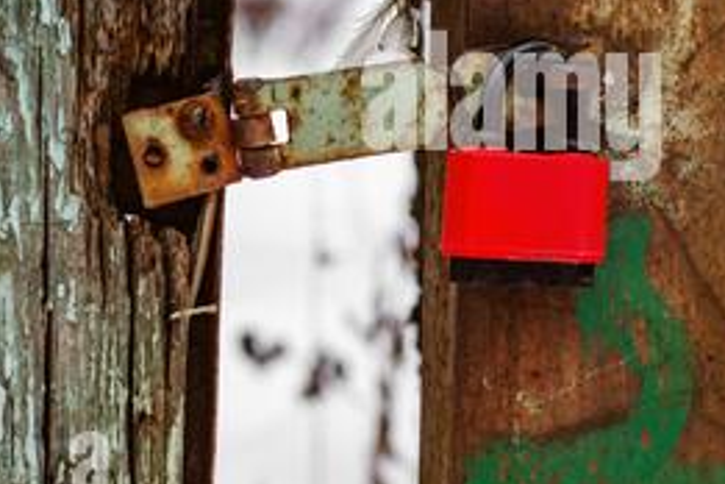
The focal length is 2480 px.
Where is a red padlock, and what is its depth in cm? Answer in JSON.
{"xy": [526, 207], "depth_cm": 76.0}
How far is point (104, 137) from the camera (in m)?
0.788
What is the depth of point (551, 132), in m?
0.775
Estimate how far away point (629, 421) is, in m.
0.791
